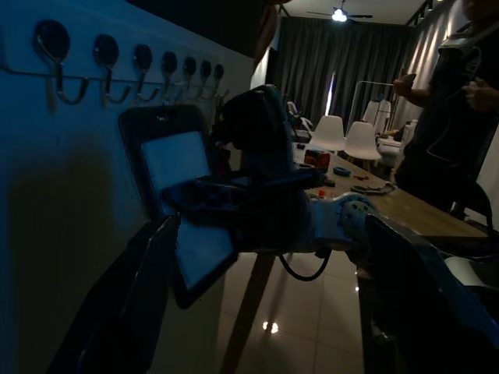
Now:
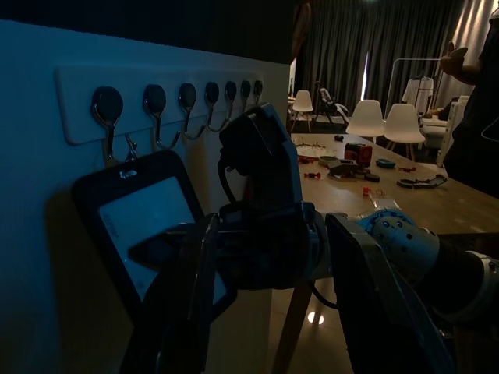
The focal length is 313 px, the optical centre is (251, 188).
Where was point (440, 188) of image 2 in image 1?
[388, 196]
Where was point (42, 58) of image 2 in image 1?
out of view
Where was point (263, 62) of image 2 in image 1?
[225, 48]
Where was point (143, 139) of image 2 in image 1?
[91, 87]
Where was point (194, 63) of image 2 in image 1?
[152, 27]
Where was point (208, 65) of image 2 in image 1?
[167, 34]
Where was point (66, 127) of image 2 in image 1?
[3, 50]
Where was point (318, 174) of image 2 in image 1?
hidden
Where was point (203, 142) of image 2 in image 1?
hidden
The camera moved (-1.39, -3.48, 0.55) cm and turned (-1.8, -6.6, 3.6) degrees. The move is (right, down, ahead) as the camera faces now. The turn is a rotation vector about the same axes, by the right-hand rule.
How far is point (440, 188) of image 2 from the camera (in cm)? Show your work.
Same point in image 1: (388, 196)
Lens distortion: small
Without the rotation = (388, 196) rotated by (1.8, 6.6, -3.6) degrees = (433, 176)
Parallax in y = 176 − 188 = -12 px
Pixels from centre = 176 − 188 = -12 px
Depth = (focal length × move down − pixels from centre × move ahead) / parallax = (313 × (-3.48) − (-12) × 0.55) / (-12) = (-1089.24 − (-6.6)) / (-12) = -1082.64 / (-12) = 90.2 cm
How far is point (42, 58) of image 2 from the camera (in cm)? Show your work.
Same point in image 1: out of view, so can't triangulate
Depth ≈ 14.3 cm
